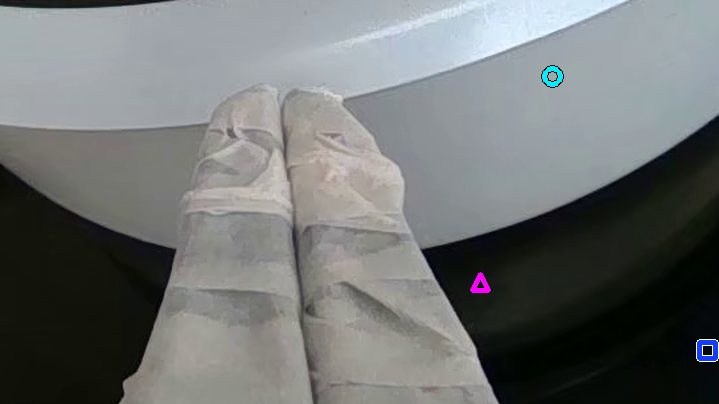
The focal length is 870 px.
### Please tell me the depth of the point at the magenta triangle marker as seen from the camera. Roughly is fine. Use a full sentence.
The point at the magenta triangle marker has a depth from the camera of 241 mm.

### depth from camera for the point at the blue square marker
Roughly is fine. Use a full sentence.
In camera coordinates, the point at the blue square marker has a depth of 226 mm.

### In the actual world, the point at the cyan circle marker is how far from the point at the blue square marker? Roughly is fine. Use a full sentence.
The 3D distance between the point at the cyan circle marker and the point at the blue square marker comes to 91 mm.

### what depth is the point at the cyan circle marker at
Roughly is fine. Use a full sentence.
The distance between the camera and the point at the cyan circle marker comes out to 174 mm.

